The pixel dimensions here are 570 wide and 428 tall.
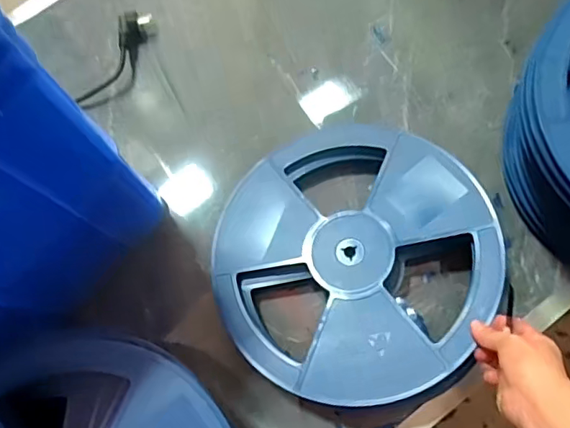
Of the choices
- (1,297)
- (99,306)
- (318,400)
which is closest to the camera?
(1,297)

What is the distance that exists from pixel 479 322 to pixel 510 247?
0.155m

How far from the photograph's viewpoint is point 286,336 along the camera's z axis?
2.122 ft

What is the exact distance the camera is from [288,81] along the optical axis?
0.731 meters

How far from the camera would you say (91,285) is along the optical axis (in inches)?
23.77

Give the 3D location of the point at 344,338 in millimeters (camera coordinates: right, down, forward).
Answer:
(63, 132, 573)

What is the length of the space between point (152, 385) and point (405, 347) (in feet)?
0.840

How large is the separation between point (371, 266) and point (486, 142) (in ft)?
0.763

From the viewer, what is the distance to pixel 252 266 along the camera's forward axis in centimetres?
62.8

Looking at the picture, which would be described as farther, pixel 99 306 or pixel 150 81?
pixel 150 81

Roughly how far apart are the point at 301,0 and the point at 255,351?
485 mm

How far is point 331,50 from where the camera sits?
0.742m

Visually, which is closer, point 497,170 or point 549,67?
point 549,67

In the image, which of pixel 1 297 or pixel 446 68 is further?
pixel 446 68

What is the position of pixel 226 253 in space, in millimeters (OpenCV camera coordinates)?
(-69, 46, 629)

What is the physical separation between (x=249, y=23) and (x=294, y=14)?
65 millimetres

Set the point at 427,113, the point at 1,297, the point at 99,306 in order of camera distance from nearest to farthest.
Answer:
the point at 1,297, the point at 99,306, the point at 427,113

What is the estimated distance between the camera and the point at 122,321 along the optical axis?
63.4cm

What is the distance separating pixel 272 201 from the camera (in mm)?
647

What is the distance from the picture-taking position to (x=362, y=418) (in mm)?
612

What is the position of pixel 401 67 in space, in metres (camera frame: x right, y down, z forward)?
(0.157, -0.197, 0.725)

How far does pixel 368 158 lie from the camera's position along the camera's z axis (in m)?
0.655

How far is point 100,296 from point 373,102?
16.58 inches
